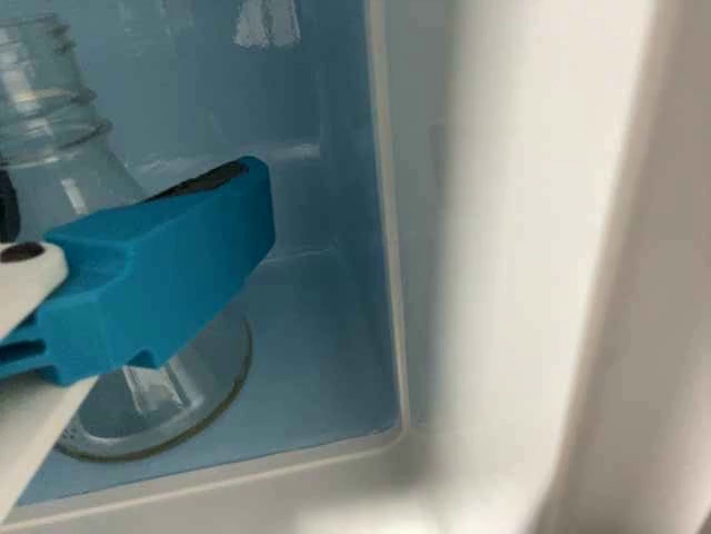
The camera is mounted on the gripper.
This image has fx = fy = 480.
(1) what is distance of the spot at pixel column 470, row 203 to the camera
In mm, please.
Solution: 70 mm
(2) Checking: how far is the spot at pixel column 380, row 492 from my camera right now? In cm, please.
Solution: 15.9 cm
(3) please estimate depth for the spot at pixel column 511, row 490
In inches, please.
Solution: 3.0 in
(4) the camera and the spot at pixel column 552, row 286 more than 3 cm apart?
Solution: yes
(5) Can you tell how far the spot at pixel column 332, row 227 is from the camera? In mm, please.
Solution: 260 mm
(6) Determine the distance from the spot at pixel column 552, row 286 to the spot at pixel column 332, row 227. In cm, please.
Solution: 21.2 cm
